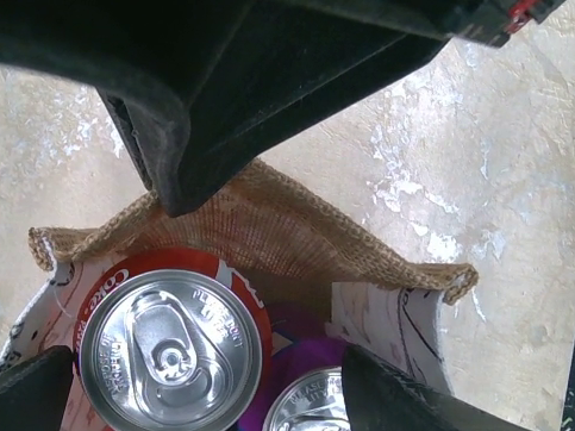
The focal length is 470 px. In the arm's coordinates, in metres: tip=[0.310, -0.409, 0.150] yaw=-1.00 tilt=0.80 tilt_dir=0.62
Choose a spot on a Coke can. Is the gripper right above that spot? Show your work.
Coke can: pixel (173, 339)
Spot straight below the gripper: (205, 353)
Gap right in the image ≈ -0.008 m
Gap up in the image ≈ 0.006 m
Image right, in the arm's axes = (cos(yaw), sin(yaw)) = (cos(-1.00), sin(-1.00)) = (0.540, -0.841)
Image up, in the arm's axes = (-sin(yaw), cos(yaw)) = (0.841, 0.540)
Move = gap right · image right + gap up · image up = -0.008 · (0.540, -0.841) + 0.006 · (0.841, 0.540) = (0.001, 0.010) m
Target = tip + move = (0.310, -0.409) + (0.001, 0.010) = (0.311, -0.399) m
Length of the move = √(0.001² + 0.010²) = 0.010 m
Lined up (within 0.02 m)? 0.010 < 0.02, so yes
